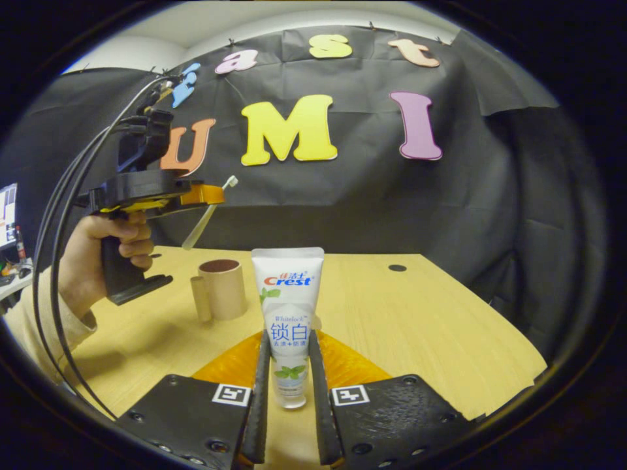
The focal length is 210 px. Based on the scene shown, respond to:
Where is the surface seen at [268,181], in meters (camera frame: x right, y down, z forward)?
(-0.153, -0.211, 0.694)

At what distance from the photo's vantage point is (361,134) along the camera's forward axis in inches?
24.66

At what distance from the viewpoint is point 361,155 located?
24.93 inches

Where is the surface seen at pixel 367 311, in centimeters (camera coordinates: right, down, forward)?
(10.0, 15.4, 34.5)

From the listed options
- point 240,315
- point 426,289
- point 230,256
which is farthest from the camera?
point 230,256

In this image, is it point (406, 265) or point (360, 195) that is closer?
point (406, 265)

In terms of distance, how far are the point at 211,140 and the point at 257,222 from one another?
47.2cm

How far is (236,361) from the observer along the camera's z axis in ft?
0.290

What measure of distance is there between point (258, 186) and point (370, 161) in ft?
1.300

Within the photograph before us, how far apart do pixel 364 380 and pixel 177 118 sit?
1274mm

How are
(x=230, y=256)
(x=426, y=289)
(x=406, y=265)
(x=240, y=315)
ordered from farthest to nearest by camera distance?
(x=230, y=256) > (x=406, y=265) > (x=426, y=289) > (x=240, y=315)

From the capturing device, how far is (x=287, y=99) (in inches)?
26.37

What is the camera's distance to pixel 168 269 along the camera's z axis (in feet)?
1.654

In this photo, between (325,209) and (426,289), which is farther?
(325,209)

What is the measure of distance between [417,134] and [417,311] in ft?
1.991

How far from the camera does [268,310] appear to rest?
11.2cm

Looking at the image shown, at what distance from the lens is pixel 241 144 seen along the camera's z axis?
708 mm

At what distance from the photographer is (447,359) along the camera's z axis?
190mm

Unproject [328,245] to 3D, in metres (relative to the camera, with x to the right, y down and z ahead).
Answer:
(0.050, 0.041, 0.708)

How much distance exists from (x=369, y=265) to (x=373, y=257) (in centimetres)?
7.4

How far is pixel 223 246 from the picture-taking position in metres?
0.741

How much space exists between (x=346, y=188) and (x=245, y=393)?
66.4 cm

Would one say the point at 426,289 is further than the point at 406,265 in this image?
No
